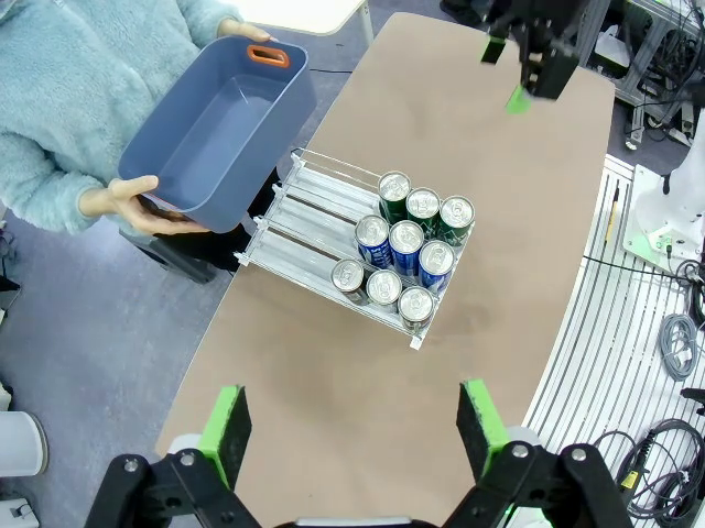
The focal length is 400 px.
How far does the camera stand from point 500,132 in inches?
29.59

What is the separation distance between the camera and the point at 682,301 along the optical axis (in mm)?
717

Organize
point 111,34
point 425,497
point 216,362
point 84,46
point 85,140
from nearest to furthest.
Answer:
point 84,46 → point 111,34 → point 85,140 → point 425,497 → point 216,362

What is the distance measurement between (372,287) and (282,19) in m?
0.848

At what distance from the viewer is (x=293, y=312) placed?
71.6cm

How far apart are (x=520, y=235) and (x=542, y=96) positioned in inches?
15.71

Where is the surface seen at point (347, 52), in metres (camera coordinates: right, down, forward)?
(-0.039, -1.213, 2.015)

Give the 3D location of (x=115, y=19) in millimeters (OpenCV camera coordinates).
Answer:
(-361, -374, 434)

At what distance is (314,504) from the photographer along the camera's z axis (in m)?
0.616

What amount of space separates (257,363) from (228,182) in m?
0.360

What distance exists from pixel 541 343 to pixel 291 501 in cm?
52.6

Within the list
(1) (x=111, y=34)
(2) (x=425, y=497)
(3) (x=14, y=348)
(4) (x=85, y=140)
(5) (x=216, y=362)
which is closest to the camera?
(1) (x=111, y=34)

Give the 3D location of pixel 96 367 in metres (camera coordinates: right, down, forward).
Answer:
(-1.324, 0.518, 1.689)

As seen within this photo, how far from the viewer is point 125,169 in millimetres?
517

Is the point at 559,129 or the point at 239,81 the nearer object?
the point at 239,81

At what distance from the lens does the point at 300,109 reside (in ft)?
1.814

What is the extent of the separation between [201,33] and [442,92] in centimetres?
51.3

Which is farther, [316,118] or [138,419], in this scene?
[316,118]

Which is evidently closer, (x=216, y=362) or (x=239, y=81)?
(x=239, y=81)

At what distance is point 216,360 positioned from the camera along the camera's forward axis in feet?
2.344

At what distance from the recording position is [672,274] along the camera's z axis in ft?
2.385

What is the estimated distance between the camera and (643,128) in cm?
160.6

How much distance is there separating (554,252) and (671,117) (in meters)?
1.648
